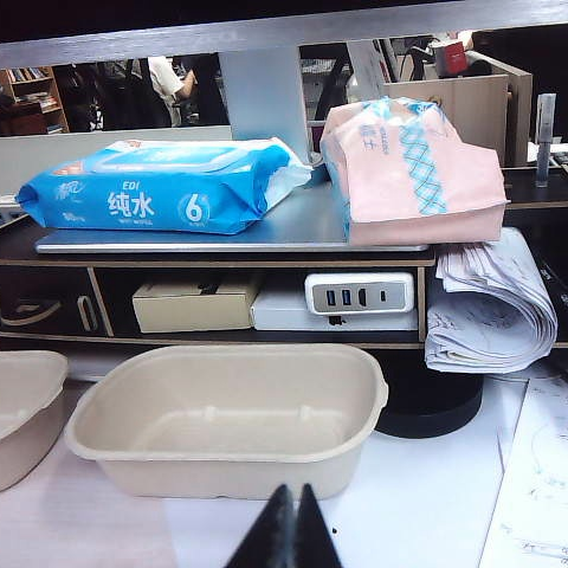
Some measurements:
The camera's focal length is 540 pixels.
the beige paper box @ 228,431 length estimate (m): 0.182
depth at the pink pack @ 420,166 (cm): 35.0
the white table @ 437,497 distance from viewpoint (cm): 31.6
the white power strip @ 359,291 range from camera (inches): 14.9
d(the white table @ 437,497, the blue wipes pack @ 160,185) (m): 0.284
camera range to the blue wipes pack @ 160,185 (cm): 39.4
